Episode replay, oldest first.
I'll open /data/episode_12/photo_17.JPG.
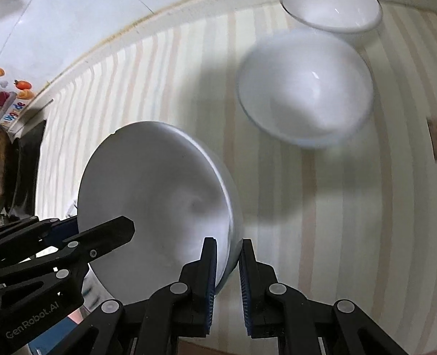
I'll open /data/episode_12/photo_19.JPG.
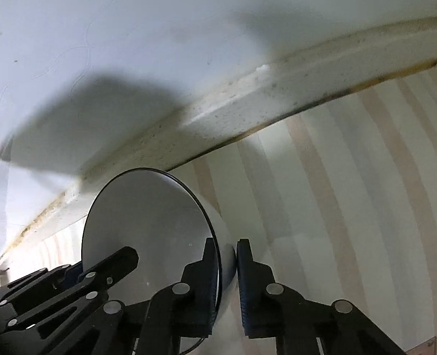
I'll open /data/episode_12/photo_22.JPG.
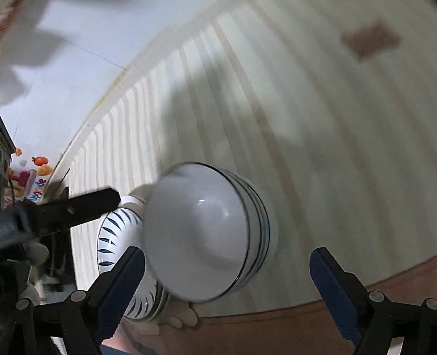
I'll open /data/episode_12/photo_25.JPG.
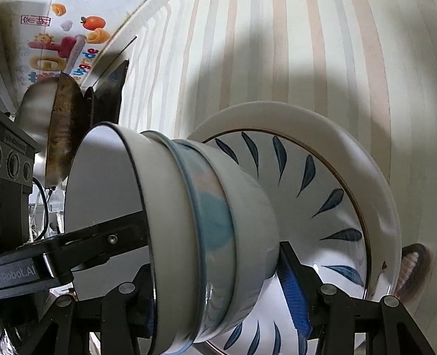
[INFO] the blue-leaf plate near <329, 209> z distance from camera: 4.4 inches
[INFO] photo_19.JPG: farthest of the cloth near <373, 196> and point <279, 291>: The cloth near <373, 196>
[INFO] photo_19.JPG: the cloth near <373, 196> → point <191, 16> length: 5.5 inches
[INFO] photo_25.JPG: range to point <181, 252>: 2.7 inches
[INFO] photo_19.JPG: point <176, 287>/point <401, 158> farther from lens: Point <401, 158>
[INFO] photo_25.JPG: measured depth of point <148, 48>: 13.8 inches
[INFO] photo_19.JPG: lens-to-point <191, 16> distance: 3.2 inches
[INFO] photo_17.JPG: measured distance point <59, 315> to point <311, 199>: 8.4 inches
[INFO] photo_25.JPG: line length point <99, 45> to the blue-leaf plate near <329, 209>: 24.5 inches
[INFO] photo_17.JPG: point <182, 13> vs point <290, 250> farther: Point <182, 13>
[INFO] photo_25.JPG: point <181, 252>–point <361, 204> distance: 3.3 inches
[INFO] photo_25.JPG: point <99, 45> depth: 17.8 inches
